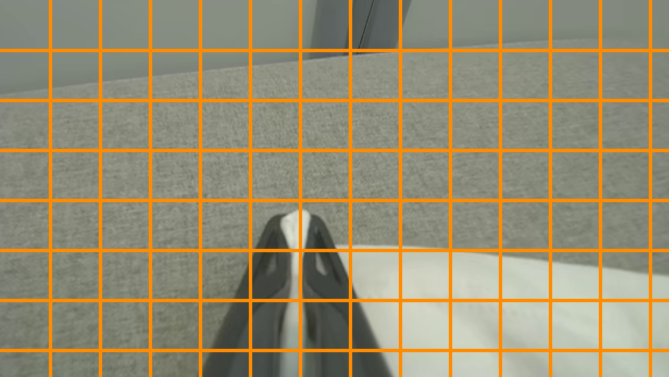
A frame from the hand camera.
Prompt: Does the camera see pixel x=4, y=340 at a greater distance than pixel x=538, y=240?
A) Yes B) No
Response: B

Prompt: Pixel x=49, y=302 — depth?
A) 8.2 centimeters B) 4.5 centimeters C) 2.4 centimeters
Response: A

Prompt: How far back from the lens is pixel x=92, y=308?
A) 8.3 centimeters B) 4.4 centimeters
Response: A

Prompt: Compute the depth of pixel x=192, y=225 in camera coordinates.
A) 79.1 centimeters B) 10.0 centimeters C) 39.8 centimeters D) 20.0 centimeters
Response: B

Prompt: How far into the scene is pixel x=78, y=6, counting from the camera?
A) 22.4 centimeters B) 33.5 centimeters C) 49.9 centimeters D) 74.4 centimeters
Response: B

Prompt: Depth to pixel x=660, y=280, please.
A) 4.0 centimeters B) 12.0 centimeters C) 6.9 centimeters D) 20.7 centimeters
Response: B

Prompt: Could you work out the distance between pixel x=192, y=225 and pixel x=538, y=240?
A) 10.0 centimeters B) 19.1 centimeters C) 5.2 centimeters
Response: A

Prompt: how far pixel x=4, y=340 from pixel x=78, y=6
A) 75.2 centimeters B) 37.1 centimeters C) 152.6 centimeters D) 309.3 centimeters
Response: B

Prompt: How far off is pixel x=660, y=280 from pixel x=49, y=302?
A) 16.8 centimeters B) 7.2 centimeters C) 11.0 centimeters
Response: A

